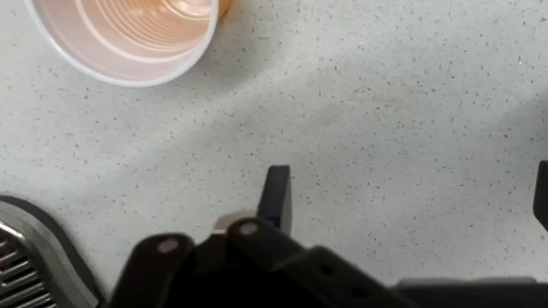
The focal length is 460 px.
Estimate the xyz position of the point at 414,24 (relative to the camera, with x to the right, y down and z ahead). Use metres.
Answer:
(0.101, -0.093, 0.315)

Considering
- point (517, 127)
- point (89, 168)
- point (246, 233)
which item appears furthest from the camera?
point (89, 168)

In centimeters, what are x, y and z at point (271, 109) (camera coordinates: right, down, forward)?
(-0.2, -3.5, 35.9)

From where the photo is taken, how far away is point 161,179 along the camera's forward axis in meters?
0.399

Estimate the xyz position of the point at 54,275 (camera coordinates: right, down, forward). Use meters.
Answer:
(-0.179, 0.100, 0.406)

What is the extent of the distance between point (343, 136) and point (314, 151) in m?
0.027

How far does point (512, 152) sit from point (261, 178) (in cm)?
20.4

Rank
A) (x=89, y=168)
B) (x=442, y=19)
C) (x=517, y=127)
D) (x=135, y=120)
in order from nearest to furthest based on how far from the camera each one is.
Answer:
(x=442, y=19), (x=517, y=127), (x=135, y=120), (x=89, y=168)

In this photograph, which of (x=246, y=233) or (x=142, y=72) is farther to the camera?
(x=142, y=72)

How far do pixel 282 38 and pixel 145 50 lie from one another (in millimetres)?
105

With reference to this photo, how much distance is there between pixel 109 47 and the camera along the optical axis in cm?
26.1

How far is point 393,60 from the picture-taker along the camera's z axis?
32.8 cm

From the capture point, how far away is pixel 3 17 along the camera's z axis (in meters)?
0.360

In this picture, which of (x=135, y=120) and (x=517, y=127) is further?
(x=135, y=120)

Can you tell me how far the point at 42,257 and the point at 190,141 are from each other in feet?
0.494

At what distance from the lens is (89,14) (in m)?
0.260

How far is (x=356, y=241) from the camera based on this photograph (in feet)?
1.305

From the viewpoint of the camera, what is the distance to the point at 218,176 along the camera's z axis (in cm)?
39.0

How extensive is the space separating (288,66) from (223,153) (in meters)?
0.092

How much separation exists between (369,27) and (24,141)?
0.296m

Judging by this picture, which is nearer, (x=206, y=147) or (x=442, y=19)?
(x=442, y=19)

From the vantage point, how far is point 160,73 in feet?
0.781

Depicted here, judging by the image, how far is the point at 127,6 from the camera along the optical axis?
0.291 metres
